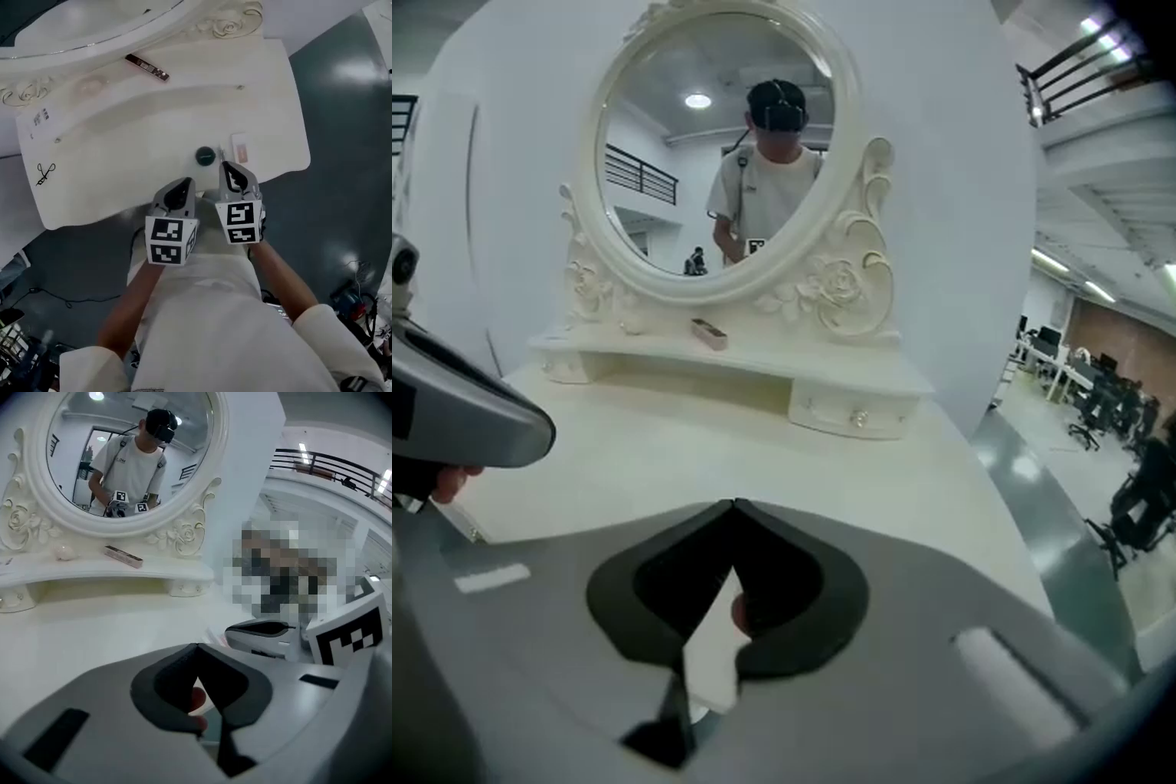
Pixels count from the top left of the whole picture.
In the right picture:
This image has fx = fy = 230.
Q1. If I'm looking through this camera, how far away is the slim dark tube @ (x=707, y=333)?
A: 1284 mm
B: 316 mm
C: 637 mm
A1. B

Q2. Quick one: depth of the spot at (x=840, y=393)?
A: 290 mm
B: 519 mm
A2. A

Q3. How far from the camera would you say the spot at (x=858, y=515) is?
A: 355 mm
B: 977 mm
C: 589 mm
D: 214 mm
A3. D

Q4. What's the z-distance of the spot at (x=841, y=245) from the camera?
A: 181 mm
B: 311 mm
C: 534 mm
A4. B

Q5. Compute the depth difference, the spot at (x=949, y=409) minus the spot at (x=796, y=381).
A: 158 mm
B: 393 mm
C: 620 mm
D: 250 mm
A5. A

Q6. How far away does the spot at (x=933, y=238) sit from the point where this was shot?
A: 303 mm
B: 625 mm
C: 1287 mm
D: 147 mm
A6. A

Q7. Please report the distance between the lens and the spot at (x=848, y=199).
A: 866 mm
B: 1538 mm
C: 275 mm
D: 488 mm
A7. C

